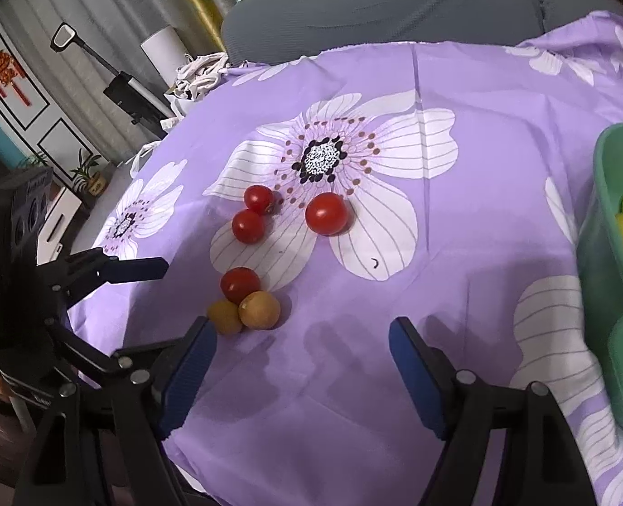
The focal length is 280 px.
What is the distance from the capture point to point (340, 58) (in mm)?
409

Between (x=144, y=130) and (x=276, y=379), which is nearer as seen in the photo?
(x=276, y=379)

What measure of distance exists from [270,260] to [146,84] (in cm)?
159.8

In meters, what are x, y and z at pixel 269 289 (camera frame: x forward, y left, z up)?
(0.201, 0.030, -0.027)

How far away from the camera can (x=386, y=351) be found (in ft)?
0.469

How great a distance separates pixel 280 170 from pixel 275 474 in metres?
0.244

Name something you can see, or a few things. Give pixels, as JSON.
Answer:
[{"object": "green bowl", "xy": [621, 314]}]

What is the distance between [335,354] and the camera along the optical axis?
0.154 meters

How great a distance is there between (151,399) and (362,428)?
0.331 feet

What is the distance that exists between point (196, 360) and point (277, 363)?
0.265ft

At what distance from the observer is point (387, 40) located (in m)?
0.428

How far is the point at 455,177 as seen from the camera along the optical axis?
177 mm

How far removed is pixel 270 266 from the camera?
0.214 m

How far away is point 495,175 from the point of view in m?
0.157

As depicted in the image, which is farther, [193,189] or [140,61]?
[140,61]

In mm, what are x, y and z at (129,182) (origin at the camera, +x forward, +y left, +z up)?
(1546, 1230, 471)

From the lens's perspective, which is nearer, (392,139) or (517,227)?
(517,227)

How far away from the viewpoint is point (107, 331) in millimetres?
236
